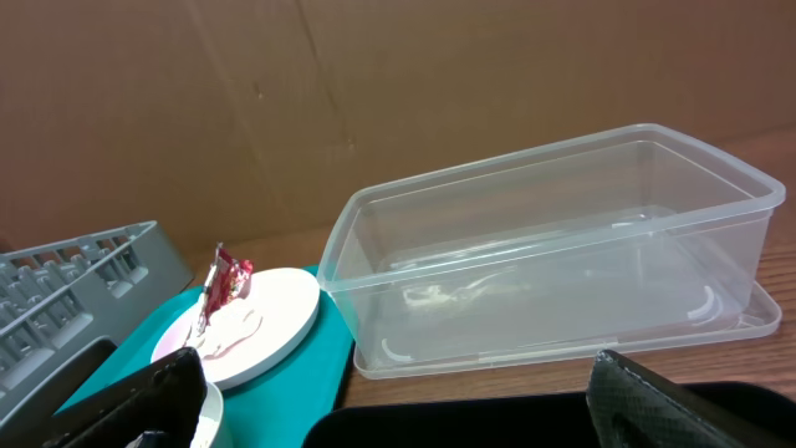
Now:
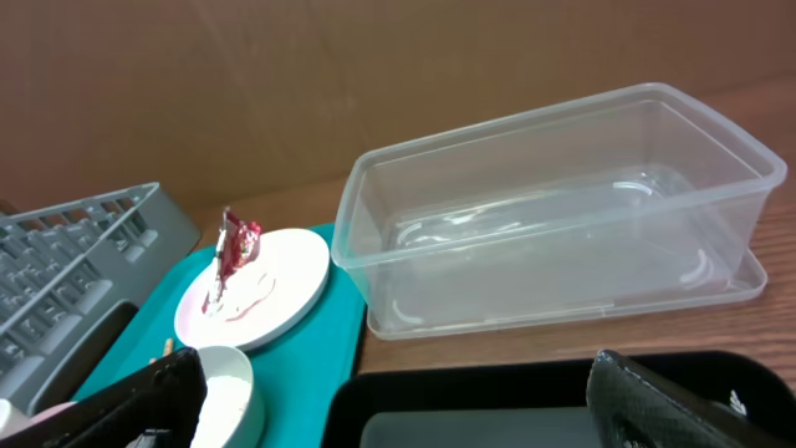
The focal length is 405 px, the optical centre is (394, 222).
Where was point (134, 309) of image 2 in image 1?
[112, 347]
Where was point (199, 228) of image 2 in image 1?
[192, 269]
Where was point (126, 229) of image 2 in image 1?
[117, 265]
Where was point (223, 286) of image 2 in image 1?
[207, 323]
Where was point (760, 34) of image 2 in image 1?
[745, 90]
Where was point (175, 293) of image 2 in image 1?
[158, 331]
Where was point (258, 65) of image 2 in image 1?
[263, 111]
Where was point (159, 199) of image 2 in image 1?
[155, 237]
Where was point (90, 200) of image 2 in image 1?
[86, 238]
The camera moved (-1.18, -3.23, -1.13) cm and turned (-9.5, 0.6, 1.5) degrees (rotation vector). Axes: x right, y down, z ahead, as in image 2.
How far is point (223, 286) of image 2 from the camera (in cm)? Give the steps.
Match in image 1: (207, 323)
Lens distortion: small
Corrected for the turn = (207, 323) rotated by (9.5, -0.6, -1.5) degrees = (209, 259)
Shift in y = 259 - 286 = -27 px
Pixels from centre = 259 - 222 = 37 px
Depth = (focal length * move down - pixels from centre * move ahead) / shift = (405 * (-3.23) - 37 * (-1.13)) / (-27) = (-1308.15 - (-41.81)) / (-27) = -1266.34 / (-27) = 46.9 cm
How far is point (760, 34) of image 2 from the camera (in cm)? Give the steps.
Match in image 1: (745, 90)
Lens distortion: small
Corrected for the turn = (745, 90) rotated by (9.5, -0.6, -1.5) degrees = (758, 2)
Shift in y = 2 - 34 = -32 px
Pixels from centre = 2 - 222 = -220 px
Depth = (focal length * move down - pixels from centre * move ahead) / shift = (405 * (-3.23) - (-220) * (-1.13)) / (-32) = (-1308.15 - 248.6) / (-32) = -1556.75 / (-32) = 48.6 cm
